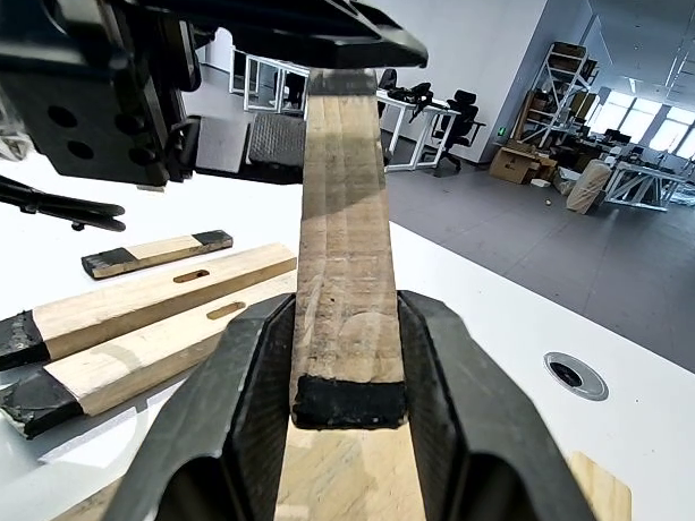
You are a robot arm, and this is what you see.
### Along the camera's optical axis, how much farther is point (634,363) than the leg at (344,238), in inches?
about 9.6 inches

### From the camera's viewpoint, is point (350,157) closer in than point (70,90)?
no

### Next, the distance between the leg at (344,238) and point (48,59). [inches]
about 3.4 inches

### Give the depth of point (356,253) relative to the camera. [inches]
about 4.3 inches

